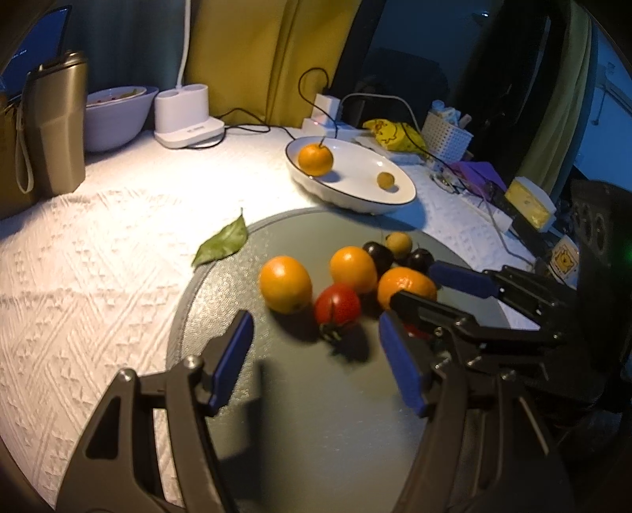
which one closer to camera, the spot at pixel (335, 377) or the spot at pixel (289, 437)?
the spot at pixel (289, 437)
How far is the round grey mat located at (324, 425) from the spot at pixel (269, 432)? No need to be exact.
about 3 centimeters
How far back from the lens is the red tomato located at (338, 306)? No need to be exact.
about 14 centimeters
what is distance of the round grey mat located at (324, 425) to the camera
No need to be exact.
about 11 centimeters
What distance is the spot at pixel (179, 271) from the camera at? No need to be exact.
about 15 centimeters
Note to self: check how much farther the spot at pixel (284, 76) is from the camera than the spot at pixel (269, 432). No need to be exact.
about 24 centimeters
So how far away from us is the spot at pixel (113, 293) in this picture? No need to be exact.
about 12 centimeters
